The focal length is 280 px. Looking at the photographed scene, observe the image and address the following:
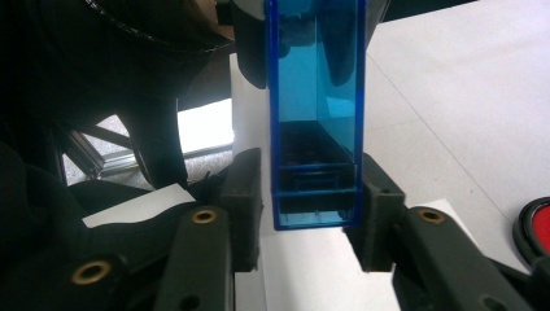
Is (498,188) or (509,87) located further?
(509,87)

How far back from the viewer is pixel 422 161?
0.817 ft

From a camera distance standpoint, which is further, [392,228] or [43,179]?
[43,179]

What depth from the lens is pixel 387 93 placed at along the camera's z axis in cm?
32.7

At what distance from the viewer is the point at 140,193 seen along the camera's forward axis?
326 millimetres

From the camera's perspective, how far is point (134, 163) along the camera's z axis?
1.394 m

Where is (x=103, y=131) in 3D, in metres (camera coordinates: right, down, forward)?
(-0.760, -0.104, 1.244)

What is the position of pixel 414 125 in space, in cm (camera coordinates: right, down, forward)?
(14.1, -3.0, 28.3)

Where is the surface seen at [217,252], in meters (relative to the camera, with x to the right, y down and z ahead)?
(-0.011, 0.019, 0.056)

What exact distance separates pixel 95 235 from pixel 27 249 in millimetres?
44

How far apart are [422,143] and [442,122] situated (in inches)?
1.54

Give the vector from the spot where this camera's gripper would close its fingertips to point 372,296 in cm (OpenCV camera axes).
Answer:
(5.4, 8.4, 6.8)

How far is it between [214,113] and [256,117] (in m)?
1.173

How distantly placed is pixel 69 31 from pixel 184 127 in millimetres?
1227

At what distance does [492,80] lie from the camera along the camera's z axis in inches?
12.19

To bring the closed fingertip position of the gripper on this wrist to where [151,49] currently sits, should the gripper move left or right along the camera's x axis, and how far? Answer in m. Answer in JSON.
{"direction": "left", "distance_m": 0.118}

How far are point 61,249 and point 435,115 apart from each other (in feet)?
1.179

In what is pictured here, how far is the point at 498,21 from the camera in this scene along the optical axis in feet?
1.299

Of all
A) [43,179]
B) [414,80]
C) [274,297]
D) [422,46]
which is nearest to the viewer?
[274,297]

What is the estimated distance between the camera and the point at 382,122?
0.966 ft

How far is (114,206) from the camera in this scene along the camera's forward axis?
283 mm

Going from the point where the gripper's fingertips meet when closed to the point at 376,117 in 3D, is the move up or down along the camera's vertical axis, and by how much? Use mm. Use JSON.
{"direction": "up", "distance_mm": 47}

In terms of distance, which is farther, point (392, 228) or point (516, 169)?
point (516, 169)

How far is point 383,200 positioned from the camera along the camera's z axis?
0.238 ft

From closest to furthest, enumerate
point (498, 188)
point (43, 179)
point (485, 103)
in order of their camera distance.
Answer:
point (498, 188), point (43, 179), point (485, 103)

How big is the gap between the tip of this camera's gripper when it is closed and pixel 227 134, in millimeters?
1238

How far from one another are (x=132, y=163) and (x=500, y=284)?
1.537 m
